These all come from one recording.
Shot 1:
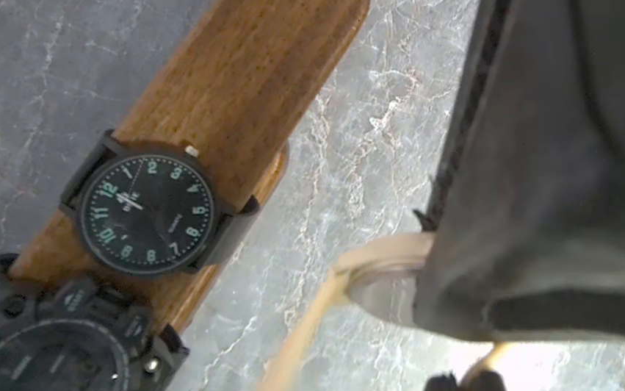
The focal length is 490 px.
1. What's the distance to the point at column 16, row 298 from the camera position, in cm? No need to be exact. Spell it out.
eighteen centimetres
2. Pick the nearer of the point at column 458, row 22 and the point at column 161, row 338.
the point at column 161, row 338
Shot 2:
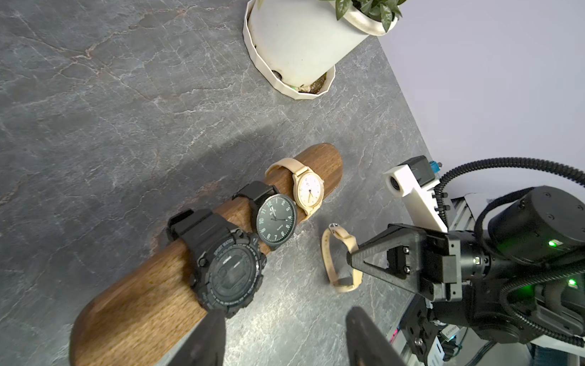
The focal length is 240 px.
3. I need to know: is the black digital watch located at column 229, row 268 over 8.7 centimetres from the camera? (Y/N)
Y
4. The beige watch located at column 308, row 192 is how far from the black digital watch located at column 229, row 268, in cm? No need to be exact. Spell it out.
nine centimetres
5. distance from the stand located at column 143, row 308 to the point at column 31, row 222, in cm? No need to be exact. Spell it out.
thirteen centimetres
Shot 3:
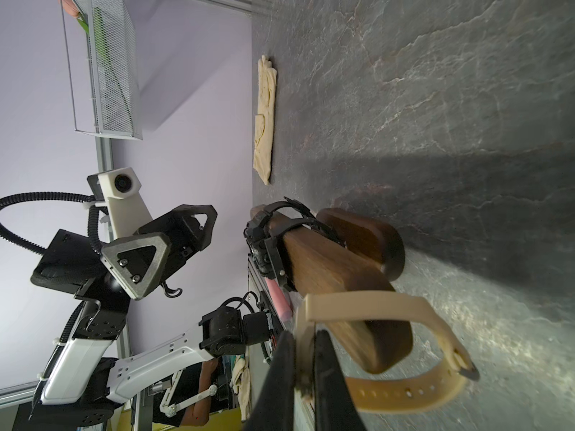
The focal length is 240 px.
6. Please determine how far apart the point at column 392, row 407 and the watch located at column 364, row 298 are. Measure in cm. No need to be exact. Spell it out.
five centimetres
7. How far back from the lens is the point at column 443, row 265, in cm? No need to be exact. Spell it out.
sixteen centimetres
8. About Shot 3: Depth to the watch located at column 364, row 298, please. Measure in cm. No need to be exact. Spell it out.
ten centimetres
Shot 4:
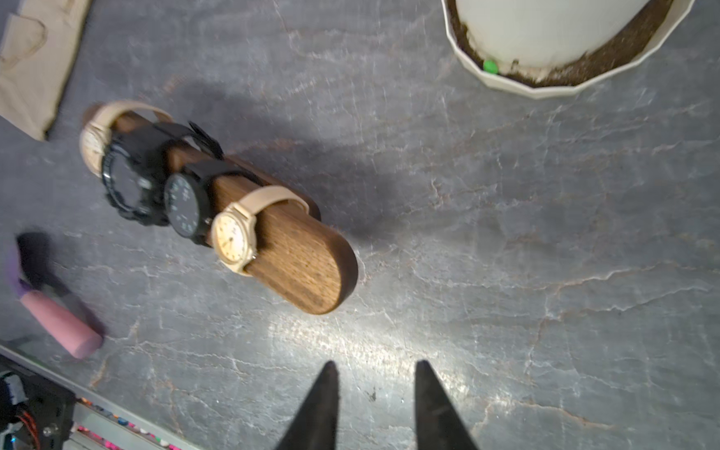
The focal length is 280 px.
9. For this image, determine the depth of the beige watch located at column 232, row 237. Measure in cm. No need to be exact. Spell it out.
seventeen centimetres
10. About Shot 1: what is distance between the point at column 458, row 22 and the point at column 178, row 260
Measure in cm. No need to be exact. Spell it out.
nineteen centimetres
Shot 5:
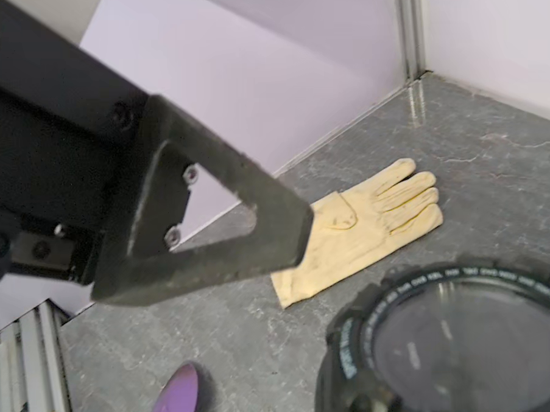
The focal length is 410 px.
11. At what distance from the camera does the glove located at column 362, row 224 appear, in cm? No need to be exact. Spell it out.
fifty-two centimetres
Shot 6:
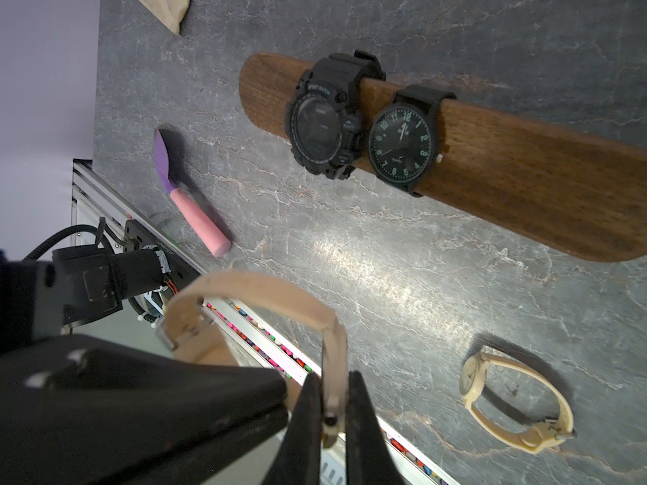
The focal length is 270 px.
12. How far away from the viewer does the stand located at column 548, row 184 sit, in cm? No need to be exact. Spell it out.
twelve centimetres
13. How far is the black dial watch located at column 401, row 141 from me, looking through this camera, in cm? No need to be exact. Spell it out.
fourteen centimetres
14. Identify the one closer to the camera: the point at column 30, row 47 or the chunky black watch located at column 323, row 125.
the chunky black watch located at column 323, row 125
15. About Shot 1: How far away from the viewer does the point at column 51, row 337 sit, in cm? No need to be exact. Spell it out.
eighteen centimetres
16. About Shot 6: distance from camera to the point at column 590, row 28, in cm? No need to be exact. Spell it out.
seventeen centimetres
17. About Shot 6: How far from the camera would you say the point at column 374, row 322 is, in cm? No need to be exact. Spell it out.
twenty-seven centimetres
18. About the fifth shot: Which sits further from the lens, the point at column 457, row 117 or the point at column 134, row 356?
the point at column 457, row 117
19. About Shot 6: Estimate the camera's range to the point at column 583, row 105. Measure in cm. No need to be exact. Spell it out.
seventeen centimetres
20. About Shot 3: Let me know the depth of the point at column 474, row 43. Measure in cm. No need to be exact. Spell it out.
thirteen centimetres
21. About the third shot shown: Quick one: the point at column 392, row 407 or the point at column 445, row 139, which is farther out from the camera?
the point at column 445, row 139
